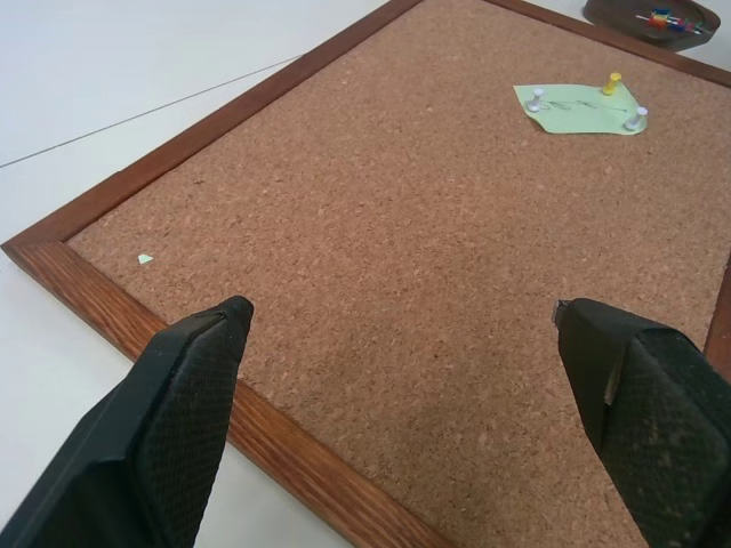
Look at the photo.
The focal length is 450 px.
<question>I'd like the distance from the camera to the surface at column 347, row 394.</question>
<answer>15.4 centimetres</answer>
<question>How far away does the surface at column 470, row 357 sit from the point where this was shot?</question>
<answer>16.7 centimetres</answer>
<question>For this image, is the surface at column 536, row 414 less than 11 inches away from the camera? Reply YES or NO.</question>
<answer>YES</answer>
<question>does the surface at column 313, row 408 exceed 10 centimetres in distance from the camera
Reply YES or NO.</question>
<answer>YES</answer>
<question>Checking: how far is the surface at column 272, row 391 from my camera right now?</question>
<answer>15.4 centimetres</answer>
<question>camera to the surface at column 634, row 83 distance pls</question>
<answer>30.2 centimetres</answer>
